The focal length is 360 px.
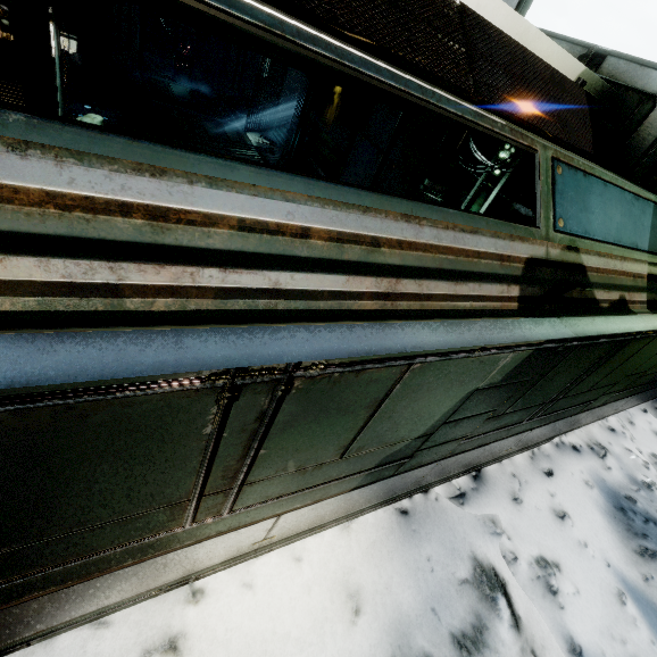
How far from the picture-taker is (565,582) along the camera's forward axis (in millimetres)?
4557

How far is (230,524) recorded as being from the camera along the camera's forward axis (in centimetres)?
251

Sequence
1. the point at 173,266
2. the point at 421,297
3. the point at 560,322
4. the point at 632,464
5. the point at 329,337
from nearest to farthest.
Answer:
the point at 173,266 < the point at 329,337 < the point at 421,297 < the point at 560,322 < the point at 632,464

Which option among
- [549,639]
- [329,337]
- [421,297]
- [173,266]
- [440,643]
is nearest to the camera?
[173,266]

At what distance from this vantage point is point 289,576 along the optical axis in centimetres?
351

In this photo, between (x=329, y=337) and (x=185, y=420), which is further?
(x=329, y=337)

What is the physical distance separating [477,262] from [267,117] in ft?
55.7

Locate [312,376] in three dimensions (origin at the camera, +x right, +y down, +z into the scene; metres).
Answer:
(-0.07, 0.20, 1.55)

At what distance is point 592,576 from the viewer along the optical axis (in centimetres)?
484

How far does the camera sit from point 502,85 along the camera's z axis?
356cm

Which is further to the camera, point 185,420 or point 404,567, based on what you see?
point 404,567

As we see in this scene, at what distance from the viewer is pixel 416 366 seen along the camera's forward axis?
6.23 ft

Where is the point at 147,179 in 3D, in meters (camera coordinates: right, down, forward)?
(-0.65, -0.54, 1.32)

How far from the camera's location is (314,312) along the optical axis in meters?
1.67

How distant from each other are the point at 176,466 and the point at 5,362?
833mm

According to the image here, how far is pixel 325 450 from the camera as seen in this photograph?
224 cm

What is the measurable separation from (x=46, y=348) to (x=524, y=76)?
4.92 m

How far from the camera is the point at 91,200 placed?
48.4 inches

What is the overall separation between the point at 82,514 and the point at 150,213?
1319 millimetres

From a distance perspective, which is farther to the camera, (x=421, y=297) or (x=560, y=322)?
(x=560, y=322)

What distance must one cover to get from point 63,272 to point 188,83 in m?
21.2

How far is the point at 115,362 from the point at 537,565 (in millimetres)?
5509

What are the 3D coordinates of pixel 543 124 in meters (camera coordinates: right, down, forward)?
(2.39, -2.26, 3.91)
